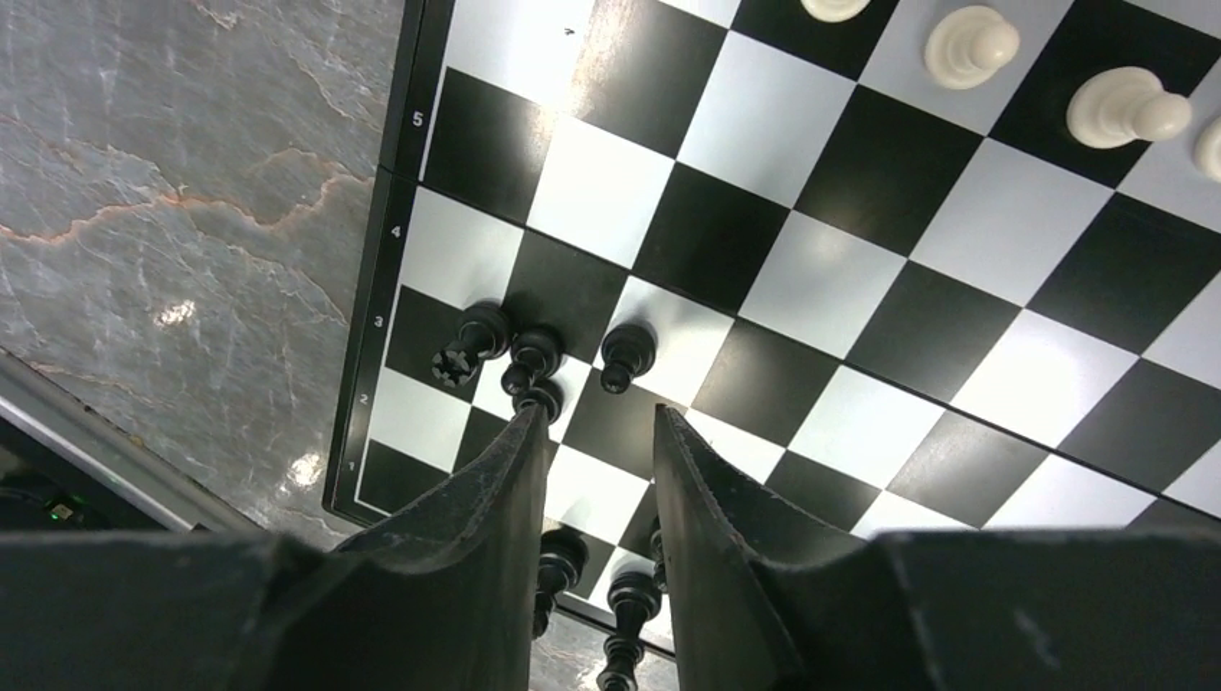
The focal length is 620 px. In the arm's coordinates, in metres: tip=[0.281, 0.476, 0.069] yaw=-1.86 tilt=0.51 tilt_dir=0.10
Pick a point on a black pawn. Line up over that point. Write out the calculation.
Black pawn: pixel (629, 344)
Where the gripper would land: (622, 364)
Gap right in the image ~ 0.002 m
Gap up in the image ~ 0.005 m
Image right, in the arm's axes = (cos(yaw), sin(yaw)) = (cos(-1.86), sin(-1.86)) = (-0.285, -0.958)
Image up, in the arm's axes = (-sin(yaw), cos(yaw)) = (0.958, -0.285)
Move = gap right * image right + gap up * image up = 0.002 * (-0.285, -0.958) + 0.005 * (0.958, -0.285) = (0.004, -0.003) m
New position = tip + move = (0.281, 0.476) + (0.004, -0.003) = (0.285, 0.473) m
Distance to move = sqrt(0.004**2 + (-0.003)**2) = 0.005 m
Lined up before moving (within 0.02 m)? 0.005 < 0.02, so yes
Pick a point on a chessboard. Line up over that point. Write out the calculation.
Chessboard: pixel (917, 279)
Where the gripper would land: (622, 364)
Gap right in the image ~ 0.075 m
Gap up in the image ~ 0.028 m
Image right, in the arm's axes = (cos(yaw), sin(yaw)) = (cos(-1.86), sin(-1.86)) = (-0.285, -0.958)
Image up, in the arm's axes = (-sin(yaw), cos(yaw)) = (0.958, -0.285)
Move = gap right * image right + gap up * image up = 0.075 * (-0.285, -0.958) + 0.028 * (0.958, -0.285) = (0.005, -0.080) m
New position = tip + move = (0.281, 0.476) + (0.005, -0.080) = (0.286, 0.396) m
Distance to move = sqrt(0.005**2 + (-0.080)**2) = 0.080 m
Lined up before moving (within 0.02 m)? 0.080 >= 0.02, so no
